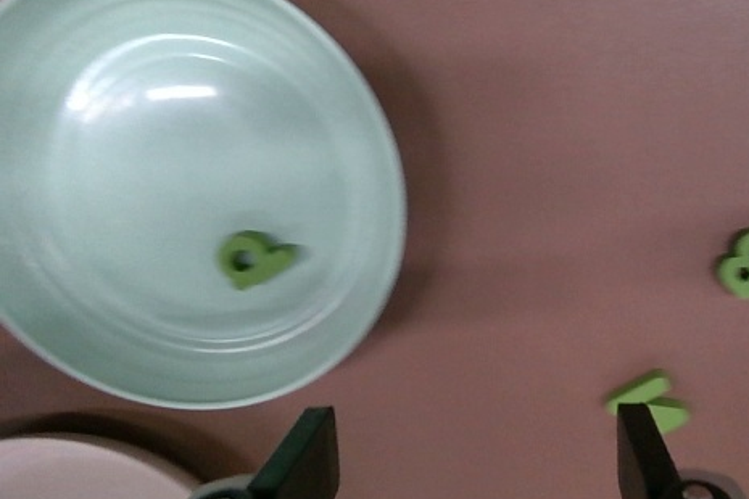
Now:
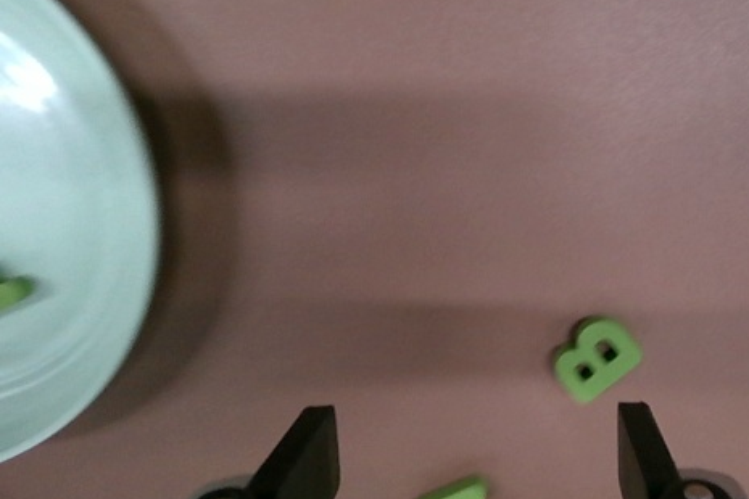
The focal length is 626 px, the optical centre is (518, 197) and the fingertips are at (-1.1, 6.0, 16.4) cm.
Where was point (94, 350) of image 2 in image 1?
[351, 297]
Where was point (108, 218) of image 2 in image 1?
[350, 189]
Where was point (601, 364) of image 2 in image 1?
out of view
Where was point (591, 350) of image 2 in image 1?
out of view
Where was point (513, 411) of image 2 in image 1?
[686, 313]
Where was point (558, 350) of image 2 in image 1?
[720, 258]
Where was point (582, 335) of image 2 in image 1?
[739, 245]
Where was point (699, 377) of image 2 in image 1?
out of view
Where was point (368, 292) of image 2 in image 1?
[561, 225]
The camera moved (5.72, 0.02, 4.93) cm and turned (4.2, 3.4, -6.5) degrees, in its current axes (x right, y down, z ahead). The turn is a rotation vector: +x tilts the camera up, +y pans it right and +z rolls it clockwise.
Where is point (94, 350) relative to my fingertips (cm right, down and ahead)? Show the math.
Same point in image 1: (351, 297)
Lens distortion: small
Corrected for the turn = (351, 297) rotated by (-4.2, -3.4, 6.5) degrees = (295, 324)
Shift in x = 295 - 94 = 201 px
Pixels from centre = 295 - 518 = -223 px
Depth = (focal length * move right - pixels from centre * move ahead) / shift = (626 * 5.72 - (-223) * 4.93) / 201 = (3580.72 - (-1099.39)) / 201 = 4680.11 / 201 = 23.3 cm
Right of the camera ≈ -16.0 cm
Down from the camera ≈ 5.8 cm
Offset = (right, down, depth) - fingertips = (-16.0, 5.8, 23.3) - (-1.1, 6.0, 16.4) = (-14.9, -0.2, 6.9) cm
Between the fingers? no
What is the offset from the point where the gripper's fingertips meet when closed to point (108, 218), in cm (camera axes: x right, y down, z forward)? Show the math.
Same point in image 1: (350, 189)
Lens distortion: small
Corrected for the turn = (350, 189) rotated by (-4.2, -3.4, 6.5) degrees = (309, 214)
Shift in x = 309 - 108 = 201 px
Pixels from centre = 309 - 518 = -209 px
Depth = (focal length * move right - pixels from centre * move ahead) / shift = (626 * 5.72 - (-209) * 4.93) / 201 = (3580.72 - (-1030.37)) / 201 = 4611.09 / 201 = 22.9 cm
Right of the camera ≈ -15.2 cm
Down from the camera ≈ 0.8 cm
Offset = (right, down, depth) - fingertips = (-15.2, 0.8, 22.9) - (-1.1, 6.0, 16.4) = (-14.1, -5.2, 6.5) cm
Between the fingers? no
